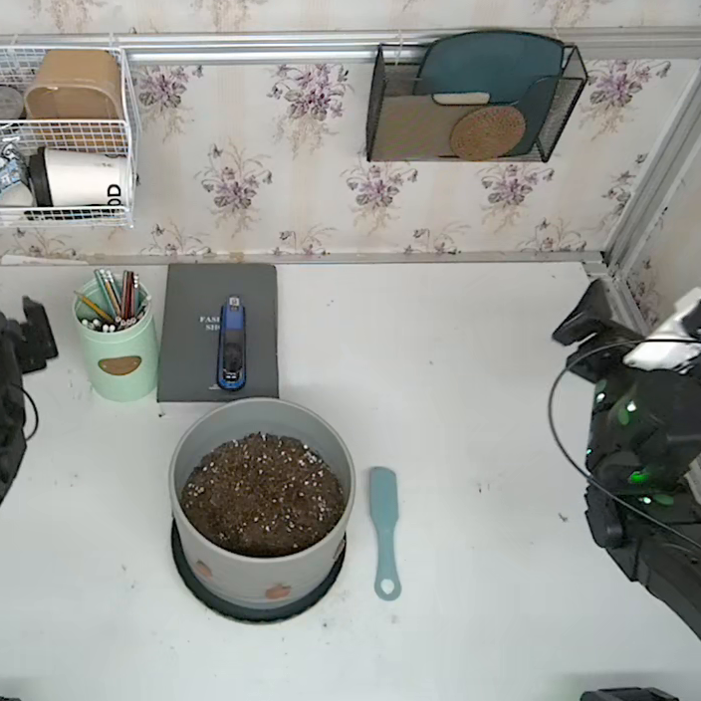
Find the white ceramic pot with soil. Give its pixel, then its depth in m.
(261, 489), 0.853 m
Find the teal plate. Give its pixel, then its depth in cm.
(517, 78), 94.5 cm
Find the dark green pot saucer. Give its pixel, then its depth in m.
(254, 613), 0.834 m
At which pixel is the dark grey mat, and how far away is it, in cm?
(192, 293), 112.3 cm
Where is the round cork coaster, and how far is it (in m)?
(486, 132), 0.991 m
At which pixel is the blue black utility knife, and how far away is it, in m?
(232, 316), 1.058 m
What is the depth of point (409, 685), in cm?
80.7
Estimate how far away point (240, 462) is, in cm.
87.7
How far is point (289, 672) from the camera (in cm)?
82.4
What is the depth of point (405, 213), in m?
1.217
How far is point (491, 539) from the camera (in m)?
0.925
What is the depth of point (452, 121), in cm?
97.8
